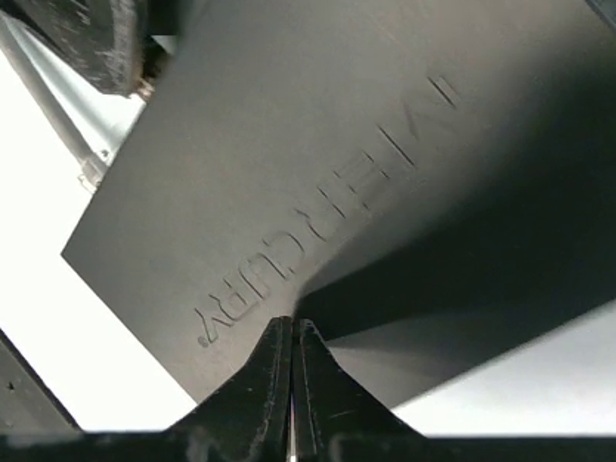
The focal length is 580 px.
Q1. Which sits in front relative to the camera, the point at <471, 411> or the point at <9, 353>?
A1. point at <471, 411>

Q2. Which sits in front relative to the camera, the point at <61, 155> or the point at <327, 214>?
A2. point at <327, 214>

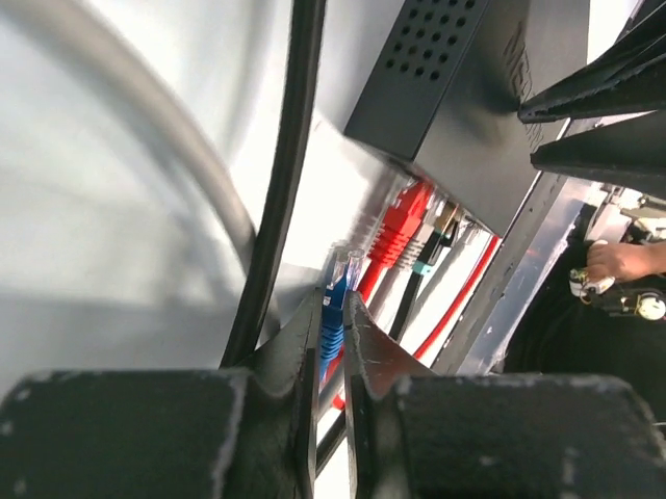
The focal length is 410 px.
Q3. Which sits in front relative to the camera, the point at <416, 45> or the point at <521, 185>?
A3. point at <416, 45>

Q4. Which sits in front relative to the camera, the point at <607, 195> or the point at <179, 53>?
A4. point at <179, 53>

